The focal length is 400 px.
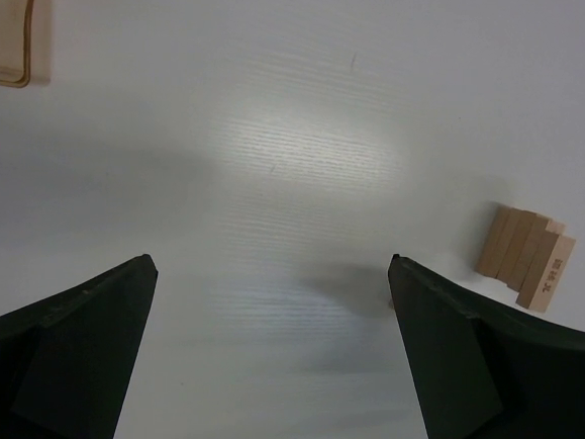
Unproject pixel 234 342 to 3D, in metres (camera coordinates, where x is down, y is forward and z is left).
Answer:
(0.111, 0.357, 0.052)

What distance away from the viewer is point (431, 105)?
0.360 m

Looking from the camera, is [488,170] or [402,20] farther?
[488,170]

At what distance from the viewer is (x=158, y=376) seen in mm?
341

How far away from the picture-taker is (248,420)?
0.383 metres

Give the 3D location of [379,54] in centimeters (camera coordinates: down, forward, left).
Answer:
(-13.9, 33.1, -7.3)

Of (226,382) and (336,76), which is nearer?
(336,76)

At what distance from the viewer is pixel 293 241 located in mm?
350

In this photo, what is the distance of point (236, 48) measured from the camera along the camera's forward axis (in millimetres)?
293

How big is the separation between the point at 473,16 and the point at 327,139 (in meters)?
0.174

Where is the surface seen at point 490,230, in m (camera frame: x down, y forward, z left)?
(0.011, 0.420, -0.210)

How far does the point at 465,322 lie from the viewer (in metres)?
0.086

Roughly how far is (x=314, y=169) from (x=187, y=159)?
0.348 ft

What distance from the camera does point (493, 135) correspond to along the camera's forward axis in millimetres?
391

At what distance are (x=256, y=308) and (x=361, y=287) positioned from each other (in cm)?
10.5

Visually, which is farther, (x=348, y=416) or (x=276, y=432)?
(x=348, y=416)

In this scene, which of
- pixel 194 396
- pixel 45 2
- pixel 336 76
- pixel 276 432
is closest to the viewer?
pixel 45 2

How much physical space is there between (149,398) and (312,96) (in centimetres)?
29.3

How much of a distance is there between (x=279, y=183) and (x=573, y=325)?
44.6 centimetres

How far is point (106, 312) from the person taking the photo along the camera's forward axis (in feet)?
0.357

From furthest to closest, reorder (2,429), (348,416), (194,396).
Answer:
(348,416)
(194,396)
(2,429)

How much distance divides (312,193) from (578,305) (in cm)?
40.4

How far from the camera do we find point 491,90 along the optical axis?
377 millimetres
